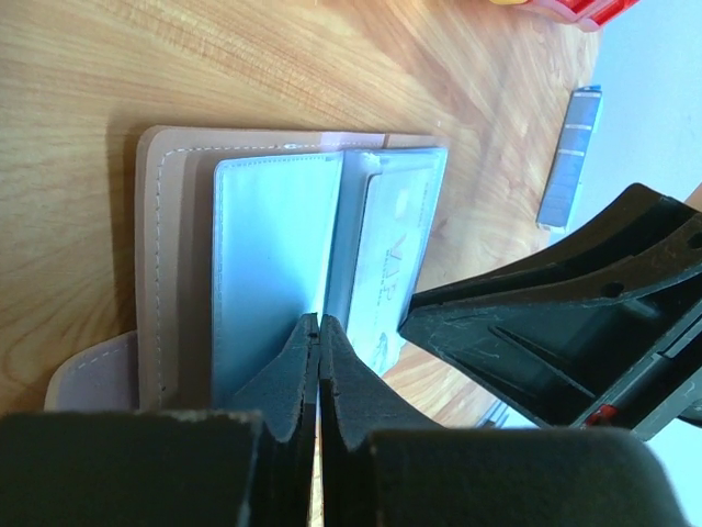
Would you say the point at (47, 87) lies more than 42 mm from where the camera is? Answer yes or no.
Yes
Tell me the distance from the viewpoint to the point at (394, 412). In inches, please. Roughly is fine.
3 in
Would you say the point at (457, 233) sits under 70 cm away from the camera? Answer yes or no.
Yes
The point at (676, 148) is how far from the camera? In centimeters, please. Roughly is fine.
68 cm
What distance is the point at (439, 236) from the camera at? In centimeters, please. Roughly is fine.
26 cm
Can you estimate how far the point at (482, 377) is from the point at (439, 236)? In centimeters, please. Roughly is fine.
9 cm
